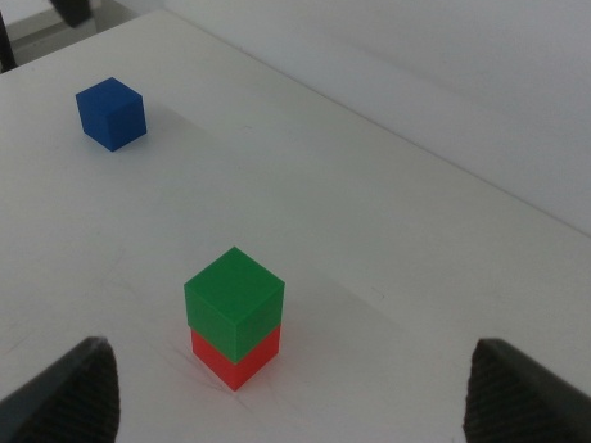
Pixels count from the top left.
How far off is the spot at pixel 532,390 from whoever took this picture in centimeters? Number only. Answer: 9.6
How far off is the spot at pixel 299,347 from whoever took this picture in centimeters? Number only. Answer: 49.8
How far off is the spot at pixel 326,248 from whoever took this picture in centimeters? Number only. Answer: 57.5
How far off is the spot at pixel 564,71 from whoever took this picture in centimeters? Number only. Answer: 53.2
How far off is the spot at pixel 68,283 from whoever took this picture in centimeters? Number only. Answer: 51.5
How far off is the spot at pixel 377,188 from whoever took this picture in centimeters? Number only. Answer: 64.1
